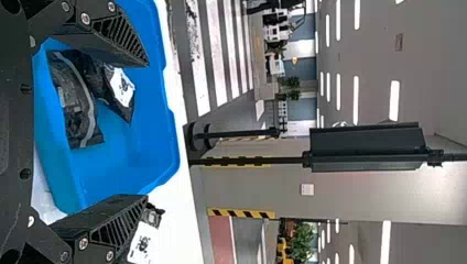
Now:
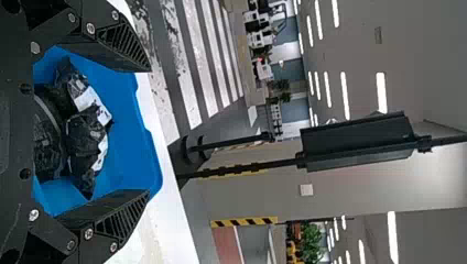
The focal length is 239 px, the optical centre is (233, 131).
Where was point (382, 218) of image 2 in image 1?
[377, 226]
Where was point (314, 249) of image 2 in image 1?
[304, 248]
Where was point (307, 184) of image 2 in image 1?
[309, 184]
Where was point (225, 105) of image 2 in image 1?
[234, 95]
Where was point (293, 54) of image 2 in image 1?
[307, 52]
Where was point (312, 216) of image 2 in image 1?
[307, 216]
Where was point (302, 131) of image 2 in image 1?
[311, 130]
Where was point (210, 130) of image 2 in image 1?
[217, 119]
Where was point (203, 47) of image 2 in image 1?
[219, 35]
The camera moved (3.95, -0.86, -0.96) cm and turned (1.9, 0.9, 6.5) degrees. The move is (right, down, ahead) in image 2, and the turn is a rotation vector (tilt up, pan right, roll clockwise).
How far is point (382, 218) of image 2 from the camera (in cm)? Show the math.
Same point in image 1: (377, 226)
Lens distortion: small
Without the rotation = (377, 226) rotated by (-1.9, -0.9, -6.5) degrees = (384, 217)
Shift in x = 384 − 382 = 2 px, too small to triangulate
Depth by eye ≈ 482.8 cm
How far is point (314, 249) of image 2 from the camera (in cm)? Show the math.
Same point in image 1: (304, 248)
Lens distortion: small
Without the rotation = (304, 248) rotated by (-1.9, -0.9, -6.5) degrees = (314, 249)
Shift in x = 314 − 314 = 0 px, too small to triangulate
Depth by eye ≈ 1002.2 cm
